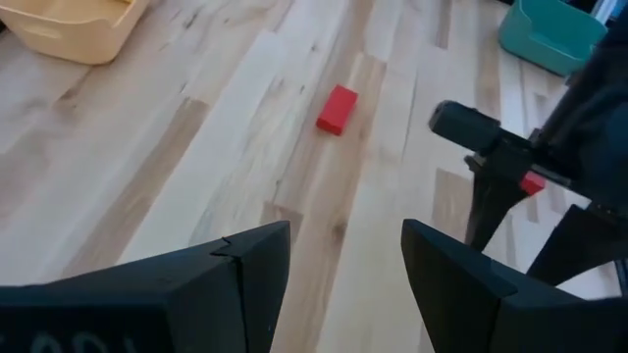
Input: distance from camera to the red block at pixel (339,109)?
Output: 36.3 centimetres
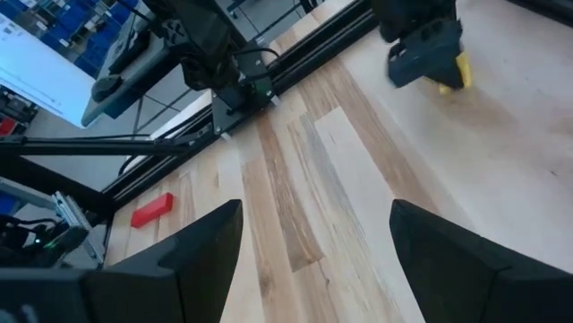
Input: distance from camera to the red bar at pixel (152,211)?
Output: 49.8 centimetres
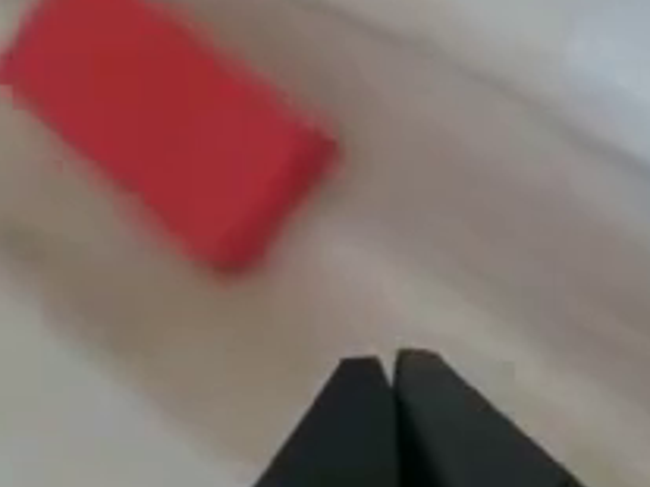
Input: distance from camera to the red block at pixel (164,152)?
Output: 17.7 centimetres
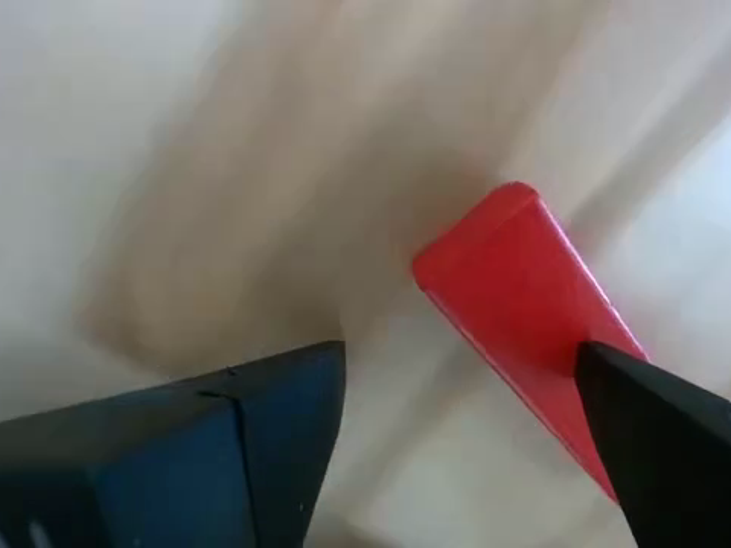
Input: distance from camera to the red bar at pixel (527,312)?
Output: 9.7 centimetres
